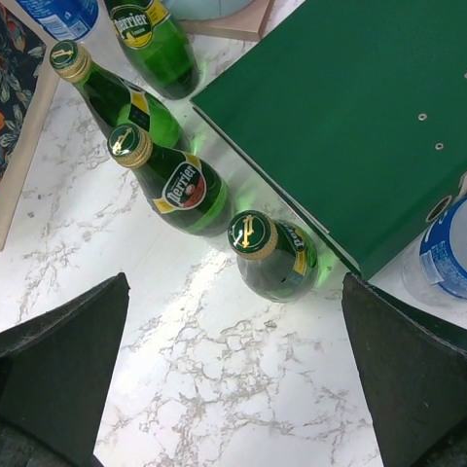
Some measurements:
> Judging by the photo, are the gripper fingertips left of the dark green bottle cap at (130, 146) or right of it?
Right
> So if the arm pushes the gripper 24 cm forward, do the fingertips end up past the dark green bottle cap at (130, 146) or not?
Yes
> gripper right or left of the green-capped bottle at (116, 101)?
Right
